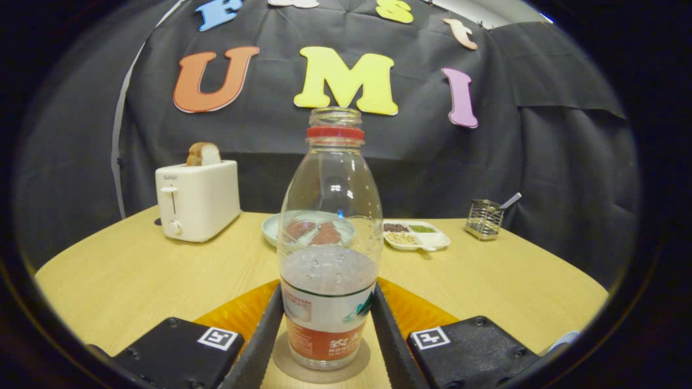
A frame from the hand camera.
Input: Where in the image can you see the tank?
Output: no tank in view
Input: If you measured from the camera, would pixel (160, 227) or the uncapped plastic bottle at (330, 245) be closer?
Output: the uncapped plastic bottle at (330, 245)
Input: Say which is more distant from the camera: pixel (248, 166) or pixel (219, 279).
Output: pixel (248, 166)
